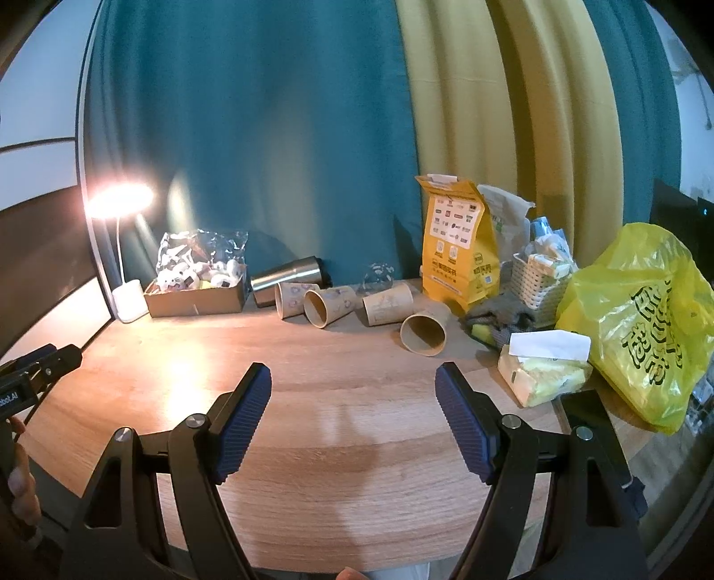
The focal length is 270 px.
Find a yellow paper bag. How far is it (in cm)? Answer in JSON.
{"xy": [459, 254], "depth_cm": 45.2}
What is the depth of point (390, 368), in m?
0.391
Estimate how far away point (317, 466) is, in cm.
24.9
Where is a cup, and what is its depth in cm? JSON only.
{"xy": [328, 304], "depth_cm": 47.4}
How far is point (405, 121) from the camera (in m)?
0.523
